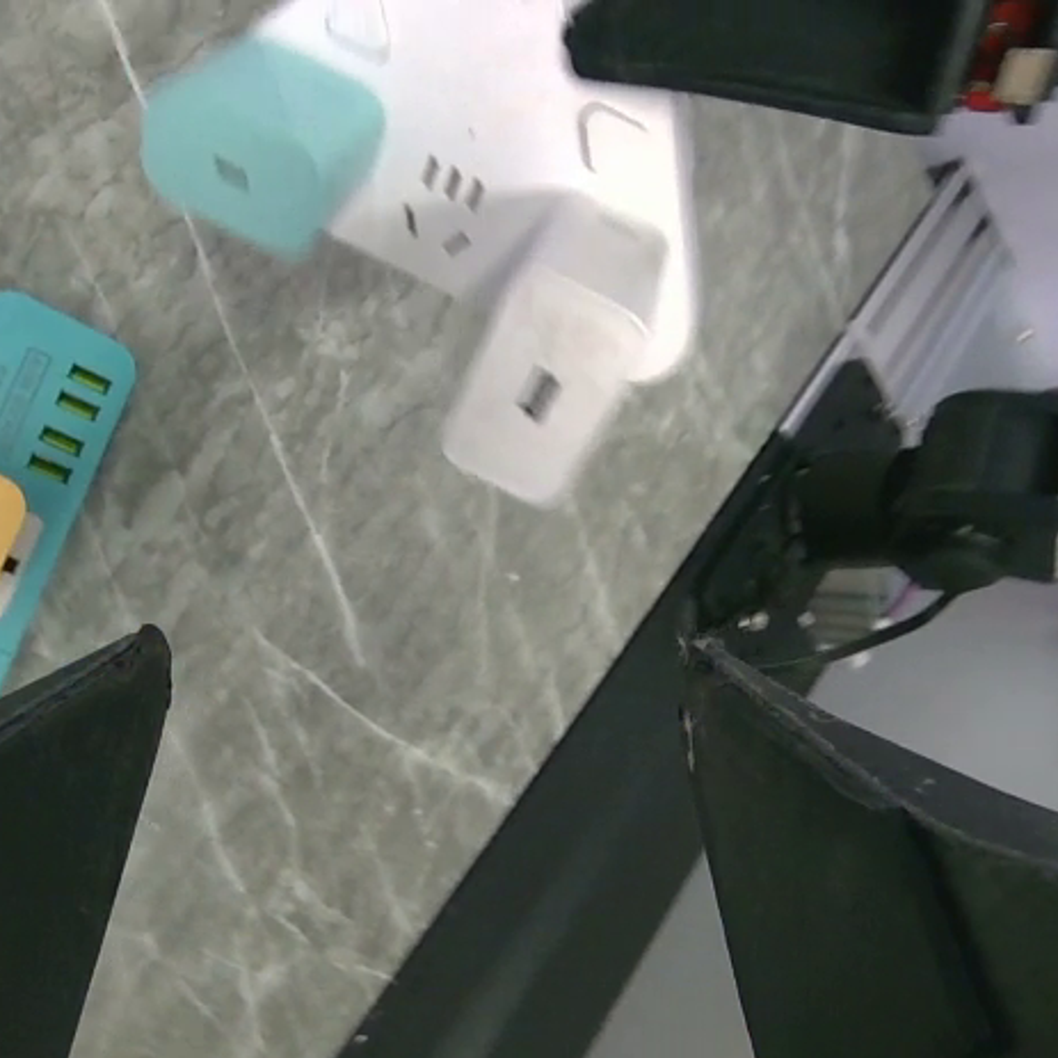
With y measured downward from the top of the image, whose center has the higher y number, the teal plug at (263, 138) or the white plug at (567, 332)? The white plug
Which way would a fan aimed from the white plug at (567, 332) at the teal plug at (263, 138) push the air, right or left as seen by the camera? Left
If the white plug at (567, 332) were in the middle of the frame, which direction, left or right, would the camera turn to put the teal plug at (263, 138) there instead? Left
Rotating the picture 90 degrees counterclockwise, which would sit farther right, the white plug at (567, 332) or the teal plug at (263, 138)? The white plug
